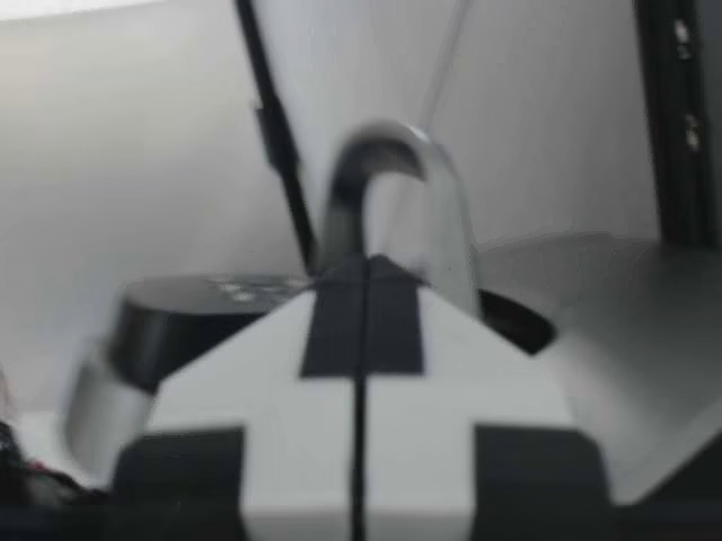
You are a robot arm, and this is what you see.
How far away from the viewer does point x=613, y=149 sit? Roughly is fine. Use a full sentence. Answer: The z-distance from the camera to point x=613, y=149 is 44 centimetres.
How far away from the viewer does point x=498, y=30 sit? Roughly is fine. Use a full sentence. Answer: The z-distance from the camera to point x=498, y=30 is 49 centimetres.
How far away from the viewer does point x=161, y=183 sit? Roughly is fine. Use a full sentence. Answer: The z-distance from the camera to point x=161, y=183 is 87 centimetres.
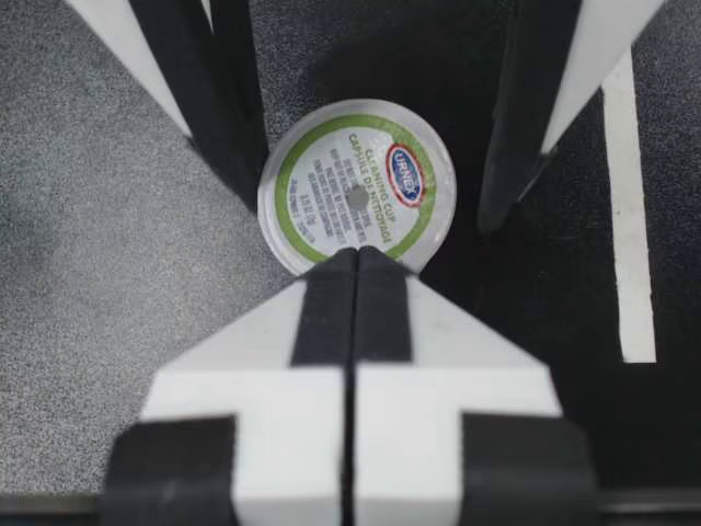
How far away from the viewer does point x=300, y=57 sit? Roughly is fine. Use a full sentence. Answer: The z-distance from the camera to point x=300, y=57 is 22 centimetres.
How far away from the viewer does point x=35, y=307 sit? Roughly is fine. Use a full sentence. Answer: The z-distance from the camera to point x=35, y=307 is 22 centimetres.
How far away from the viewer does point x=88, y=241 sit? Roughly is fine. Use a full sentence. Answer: The z-distance from the camera to point x=88, y=241 is 22 centimetres.
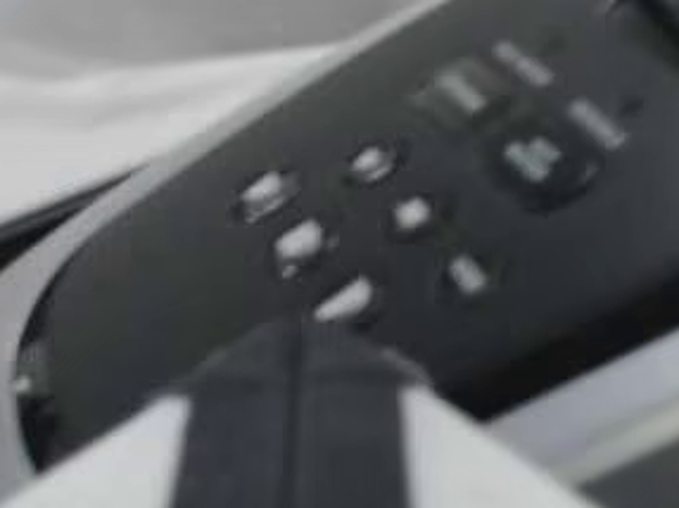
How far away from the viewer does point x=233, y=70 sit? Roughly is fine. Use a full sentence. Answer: The z-distance from the camera to point x=233, y=70 is 85 centimetres.
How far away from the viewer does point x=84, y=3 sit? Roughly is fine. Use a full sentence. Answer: The z-distance from the camera to point x=84, y=3 is 90 centimetres.
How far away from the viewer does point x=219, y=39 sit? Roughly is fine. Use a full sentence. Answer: The z-distance from the camera to point x=219, y=39 is 91 centimetres.
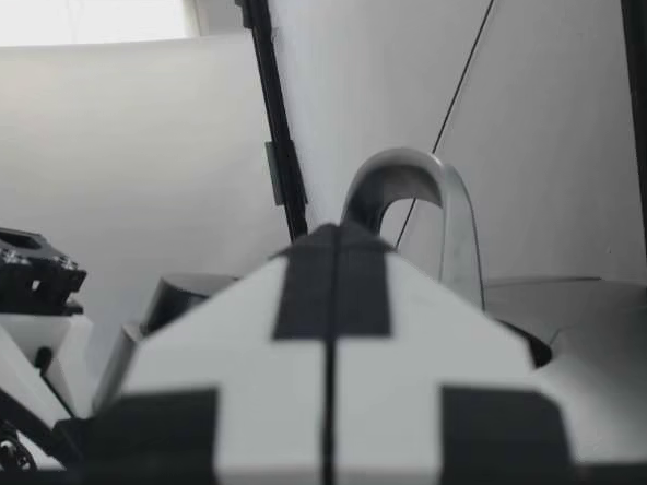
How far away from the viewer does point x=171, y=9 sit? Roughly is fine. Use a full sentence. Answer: The z-distance from the camera to point x=171, y=9 is 283 centimetres.
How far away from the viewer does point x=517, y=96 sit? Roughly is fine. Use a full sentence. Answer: The z-distance from the camera to point x=517, y=96 is 51 centimetres.
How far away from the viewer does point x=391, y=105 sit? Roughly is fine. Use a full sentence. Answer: The z-distance from the camera to point x=391, y=105 is 65 centimetres.
